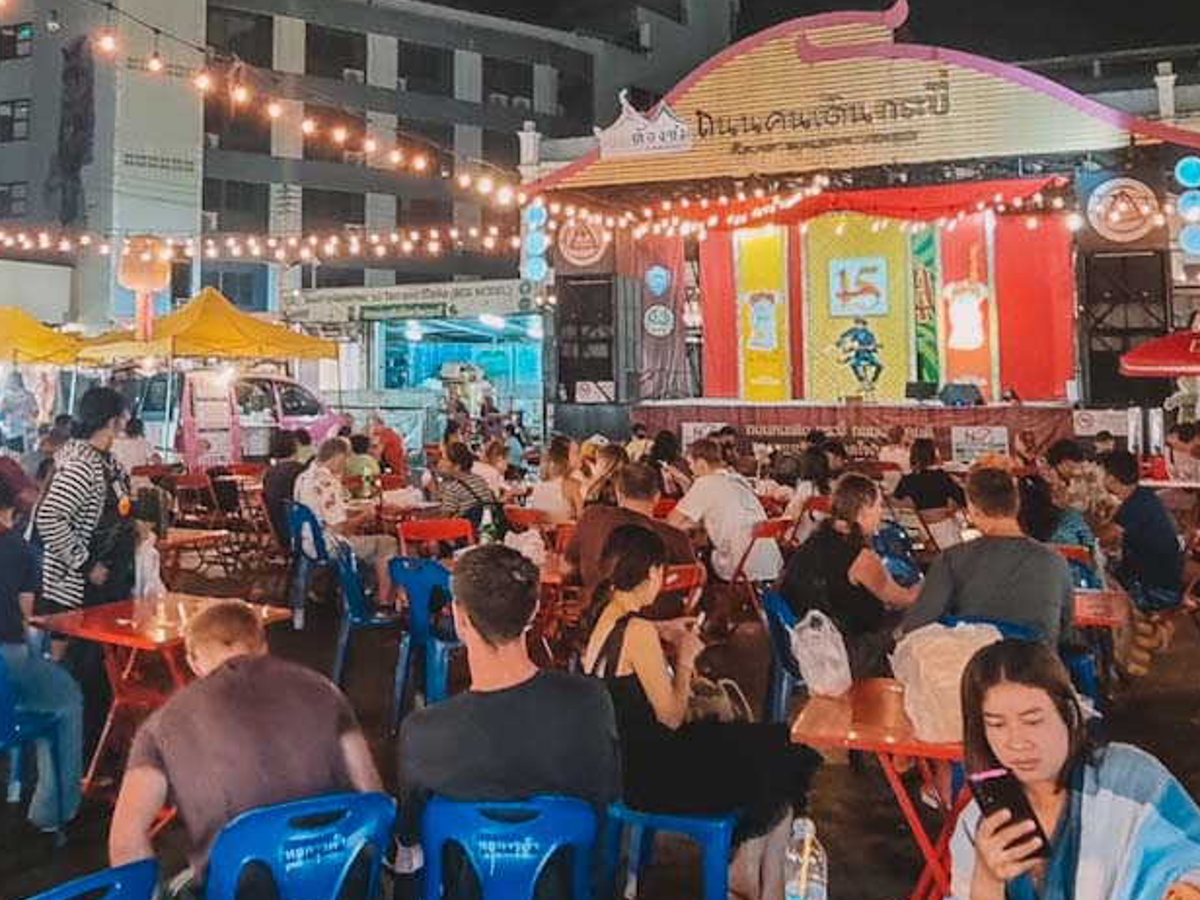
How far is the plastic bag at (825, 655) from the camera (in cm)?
428.3
